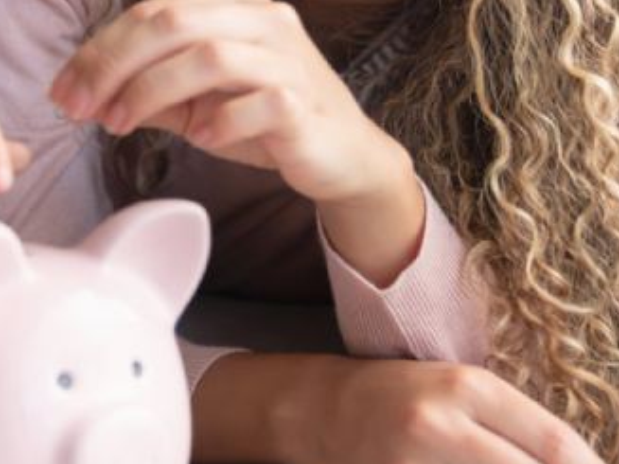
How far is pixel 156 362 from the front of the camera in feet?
2.59

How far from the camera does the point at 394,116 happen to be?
1.17m

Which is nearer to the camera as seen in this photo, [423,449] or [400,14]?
[423,449]

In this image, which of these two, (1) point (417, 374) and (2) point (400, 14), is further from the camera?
(2) point (400, 14)

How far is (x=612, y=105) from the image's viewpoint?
1079 millimetres

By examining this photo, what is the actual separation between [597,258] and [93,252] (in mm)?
371

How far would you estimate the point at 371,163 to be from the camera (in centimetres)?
96

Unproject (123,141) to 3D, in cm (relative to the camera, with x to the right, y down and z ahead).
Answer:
(-13, -6, 132)

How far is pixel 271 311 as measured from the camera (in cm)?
141

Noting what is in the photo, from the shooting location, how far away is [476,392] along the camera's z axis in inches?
39.2

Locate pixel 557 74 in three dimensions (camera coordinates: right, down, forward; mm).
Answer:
(144, -93, 1107)

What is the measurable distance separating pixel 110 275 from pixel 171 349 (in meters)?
0.04

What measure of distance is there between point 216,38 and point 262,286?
0.61 meters

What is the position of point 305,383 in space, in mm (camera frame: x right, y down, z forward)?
(-3, 85, 1055)

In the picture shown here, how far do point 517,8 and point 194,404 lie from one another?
30cm

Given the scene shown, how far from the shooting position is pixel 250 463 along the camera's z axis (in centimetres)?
106

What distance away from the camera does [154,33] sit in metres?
0.82

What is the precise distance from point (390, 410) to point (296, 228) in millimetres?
384

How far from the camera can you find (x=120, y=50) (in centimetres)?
82

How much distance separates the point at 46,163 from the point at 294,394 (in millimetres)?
283
